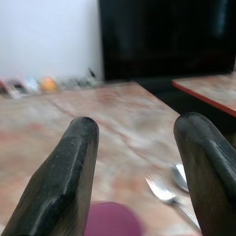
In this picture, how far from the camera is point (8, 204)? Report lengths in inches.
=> The camera is 12.7 inches from point (8, 204).
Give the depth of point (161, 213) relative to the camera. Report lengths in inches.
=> Approximately 11.4 inches.
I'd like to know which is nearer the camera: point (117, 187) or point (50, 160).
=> Point (50, 160) is nearer the lens.
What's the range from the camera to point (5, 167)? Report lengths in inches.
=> Looks like 16.0 inches.
